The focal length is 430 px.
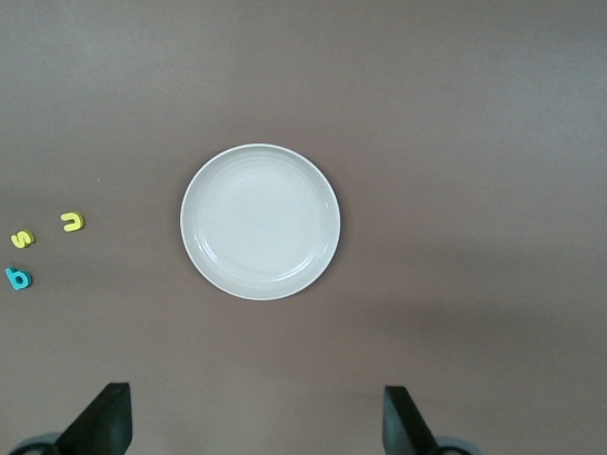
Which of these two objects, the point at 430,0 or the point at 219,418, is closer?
the point at 430,0

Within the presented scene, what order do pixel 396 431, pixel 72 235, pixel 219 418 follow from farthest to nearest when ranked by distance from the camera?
pixel 219 418 > pixel 72 235 > pixel 396 431

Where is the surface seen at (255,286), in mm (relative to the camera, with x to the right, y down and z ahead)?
(-64, 78, 566)

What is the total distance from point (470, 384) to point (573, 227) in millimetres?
252

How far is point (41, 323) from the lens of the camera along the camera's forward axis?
58.9cm

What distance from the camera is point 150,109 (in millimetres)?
528

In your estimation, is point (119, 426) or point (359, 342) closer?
point (119, 426)

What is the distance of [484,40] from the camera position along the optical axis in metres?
0.51

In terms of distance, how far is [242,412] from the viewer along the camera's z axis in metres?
0.62

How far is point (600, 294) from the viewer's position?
57.8 cm

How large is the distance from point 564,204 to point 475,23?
0.817 feet

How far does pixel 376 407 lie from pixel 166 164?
0.45m

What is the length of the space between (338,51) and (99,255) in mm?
403

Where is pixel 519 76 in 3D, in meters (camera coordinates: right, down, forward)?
(0.257, -0.180, 0.521)

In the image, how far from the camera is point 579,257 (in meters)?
0.57

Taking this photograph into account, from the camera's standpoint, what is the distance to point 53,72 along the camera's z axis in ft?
1.70

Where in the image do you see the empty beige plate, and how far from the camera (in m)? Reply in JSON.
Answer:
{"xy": [260, 220], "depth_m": 0.552}

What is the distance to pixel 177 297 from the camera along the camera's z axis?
0.58 metres
